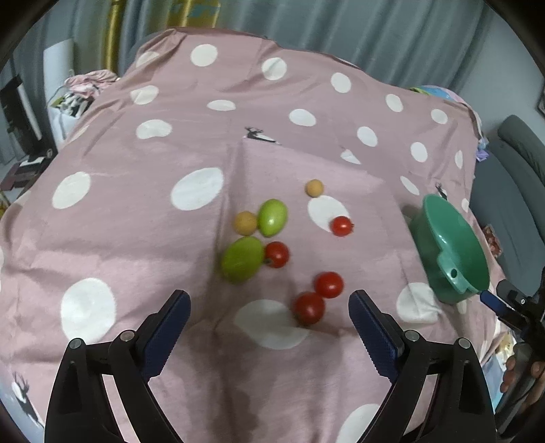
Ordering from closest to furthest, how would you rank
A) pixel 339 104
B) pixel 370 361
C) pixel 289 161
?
1. pixel 370 361
2. pixel 289 161
3. pixel 339 104

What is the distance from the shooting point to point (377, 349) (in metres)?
0.07

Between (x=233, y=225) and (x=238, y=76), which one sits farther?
(x=238, y=76)

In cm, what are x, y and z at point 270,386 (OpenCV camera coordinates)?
(-0.1, 12.4, 12.3)

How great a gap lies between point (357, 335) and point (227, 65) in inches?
23.76

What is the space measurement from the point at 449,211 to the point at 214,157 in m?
0.45

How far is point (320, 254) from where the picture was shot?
0.25 m

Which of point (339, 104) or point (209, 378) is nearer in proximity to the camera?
point (209, 378)

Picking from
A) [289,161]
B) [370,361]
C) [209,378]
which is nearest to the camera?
[209,378]

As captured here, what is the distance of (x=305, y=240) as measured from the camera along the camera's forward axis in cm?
25.7

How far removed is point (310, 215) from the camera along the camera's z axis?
0.29m

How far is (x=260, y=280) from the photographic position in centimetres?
20.7

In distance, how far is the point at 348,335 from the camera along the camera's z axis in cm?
15.6

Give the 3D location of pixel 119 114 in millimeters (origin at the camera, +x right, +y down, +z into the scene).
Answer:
(-324, -233, 317)

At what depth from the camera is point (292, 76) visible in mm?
471

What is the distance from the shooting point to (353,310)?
0.335 feet

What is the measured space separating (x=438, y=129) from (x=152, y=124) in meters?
0.83

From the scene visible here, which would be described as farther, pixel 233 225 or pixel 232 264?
pixel 233 225

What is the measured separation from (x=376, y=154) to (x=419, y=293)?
0.41m

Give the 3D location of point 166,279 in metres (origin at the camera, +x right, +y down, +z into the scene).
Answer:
(-0.093, 0.050, 0.163)

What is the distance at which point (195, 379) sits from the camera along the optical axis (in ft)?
0.39

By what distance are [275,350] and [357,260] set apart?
16.6 centimetres

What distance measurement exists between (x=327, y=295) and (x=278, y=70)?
1.785 ft
